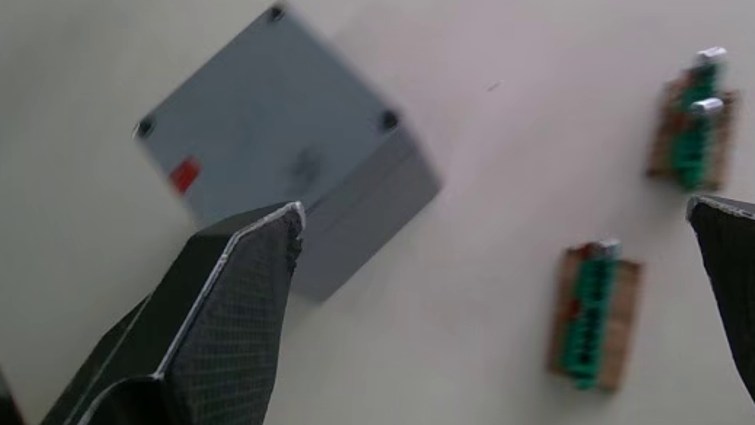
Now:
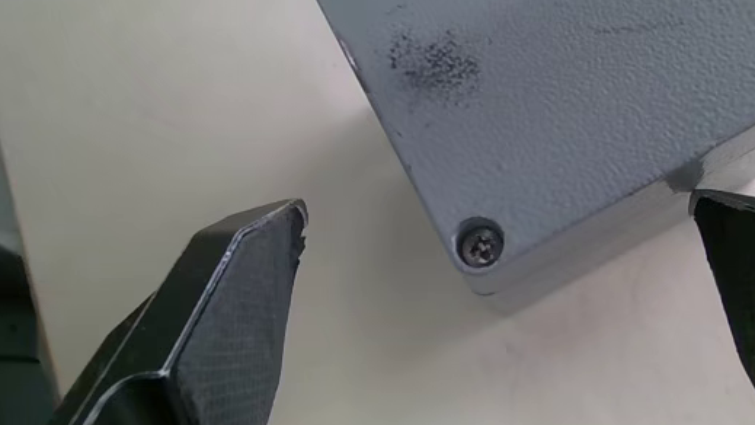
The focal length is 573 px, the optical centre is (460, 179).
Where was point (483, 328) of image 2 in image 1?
[306, 331]
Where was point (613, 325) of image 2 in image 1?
[378, 308]
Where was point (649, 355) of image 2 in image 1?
[399, 319]
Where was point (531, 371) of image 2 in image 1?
[337, 348]
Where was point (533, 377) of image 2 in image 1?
[339, 351]
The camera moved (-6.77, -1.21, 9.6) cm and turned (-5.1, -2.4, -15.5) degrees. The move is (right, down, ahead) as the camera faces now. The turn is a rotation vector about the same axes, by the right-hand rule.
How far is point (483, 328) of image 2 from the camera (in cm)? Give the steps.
In image 1: (306, 331)
Lens distortion: small
With the camera's turn undone = (306, 331) rotated by (5.1, 2.4, 15.5) degrees = (306, 235)
Shift in x = 306 − 483 = -177 px
Pixels from centre = 306 − 460 = -154 px
Depth = (focal length × move right − pixels from centre × move ahead) ÷ shift = (573 × (-6.77) − (-154) × 9.6) ÷ (-177) = (-3879.21 − (-1478.4)) ÷ (-177) = -2400.81 ÷ (-177) = 13.6 cm
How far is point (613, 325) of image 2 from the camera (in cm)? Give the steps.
In image 1: (378, 308)
Lens distortion: small
With the camera's turn undone = (378, 308) rotated by (5.1, 2.4, 15.5) degrees = (379, 233)
Shift in x = 379 − 613 = -234 px
Pixels from centre = 379 − 460 = -81 px
Depth = (focal length × move right − pixels from centre × move ahead) ÷ shift = (573 × (-6.77) − (-81) × 9.6) ÷ (-234) = (-3879.21 − (-777.6)) ÷ (-234) = -3101.61 ÷ (-234) = 13.3 cm
